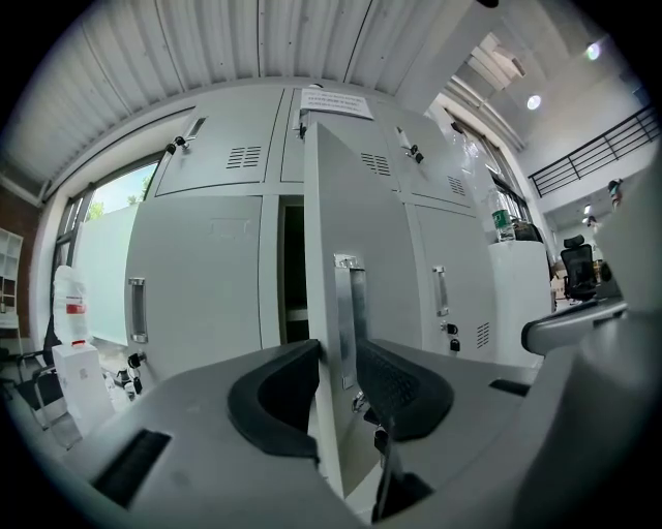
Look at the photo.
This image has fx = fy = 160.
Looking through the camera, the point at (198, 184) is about 9.0 in away.
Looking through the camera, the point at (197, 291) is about 7.7 in away.
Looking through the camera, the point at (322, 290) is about 4.2 in away.
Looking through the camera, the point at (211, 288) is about 8.0 in away.
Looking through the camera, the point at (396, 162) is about 13.4 in away.
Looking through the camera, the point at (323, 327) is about 4.1 in away.
